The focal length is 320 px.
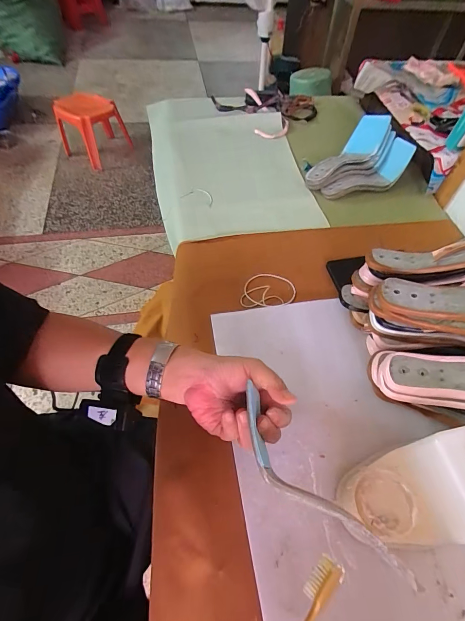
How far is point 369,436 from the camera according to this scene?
0.405 meters

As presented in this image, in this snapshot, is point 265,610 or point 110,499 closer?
point 265,610

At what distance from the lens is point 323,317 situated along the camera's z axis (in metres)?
0.492

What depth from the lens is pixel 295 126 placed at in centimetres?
89.0

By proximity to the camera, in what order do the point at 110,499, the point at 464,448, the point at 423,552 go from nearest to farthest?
the point at 464,448 → the point at 423,552 → the point at 110,499

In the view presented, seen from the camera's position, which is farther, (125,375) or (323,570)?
(125,375)

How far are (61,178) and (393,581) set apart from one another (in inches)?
82.00

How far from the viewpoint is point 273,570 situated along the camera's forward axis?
1.054ft

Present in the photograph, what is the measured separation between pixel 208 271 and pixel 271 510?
0.374 metres

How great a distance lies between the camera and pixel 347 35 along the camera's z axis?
1.930 meters

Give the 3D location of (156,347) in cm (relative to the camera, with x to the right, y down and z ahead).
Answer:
(-9.1, 4.6, 38.6)

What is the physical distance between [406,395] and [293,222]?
42.2 centimetres

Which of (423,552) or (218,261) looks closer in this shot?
(423,552)

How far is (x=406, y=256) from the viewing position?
0.465 m

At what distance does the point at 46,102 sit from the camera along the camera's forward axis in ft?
6.848

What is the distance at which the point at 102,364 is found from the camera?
0.378 metres

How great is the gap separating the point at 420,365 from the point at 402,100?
0.729 meters

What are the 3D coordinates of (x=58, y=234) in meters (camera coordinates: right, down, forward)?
(-0.823, -0.355, 1.571)

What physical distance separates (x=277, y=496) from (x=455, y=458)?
193mm

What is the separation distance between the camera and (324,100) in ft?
3.109

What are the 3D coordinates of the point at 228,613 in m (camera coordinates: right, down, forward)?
(-0.004, 0.322, 0.317)

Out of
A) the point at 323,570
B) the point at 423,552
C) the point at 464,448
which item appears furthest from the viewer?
the point at 423,552

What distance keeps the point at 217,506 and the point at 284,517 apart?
81 mm
